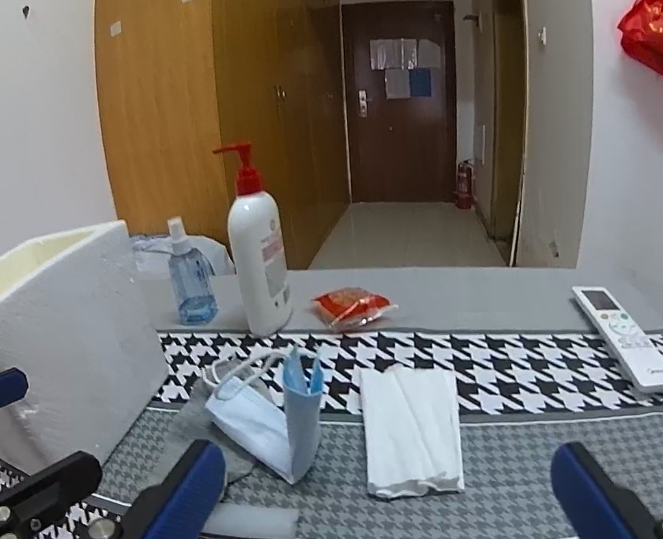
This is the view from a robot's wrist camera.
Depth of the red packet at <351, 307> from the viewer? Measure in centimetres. 40.5 centimeters
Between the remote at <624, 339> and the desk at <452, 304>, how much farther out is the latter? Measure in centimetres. 14.0 centimeters
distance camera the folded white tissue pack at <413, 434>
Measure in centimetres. 24.7 centimeters
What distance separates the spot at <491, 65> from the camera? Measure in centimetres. 246.3 centimeters
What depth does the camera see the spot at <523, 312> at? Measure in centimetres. 40.6 centimeters
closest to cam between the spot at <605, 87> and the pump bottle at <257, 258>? the pump bottle at <257, 258>
